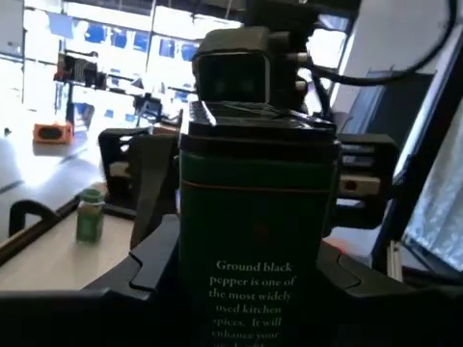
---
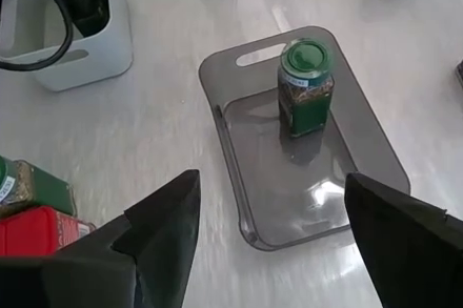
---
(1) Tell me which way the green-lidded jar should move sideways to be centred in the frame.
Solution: Right.
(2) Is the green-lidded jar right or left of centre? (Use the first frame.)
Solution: Left.
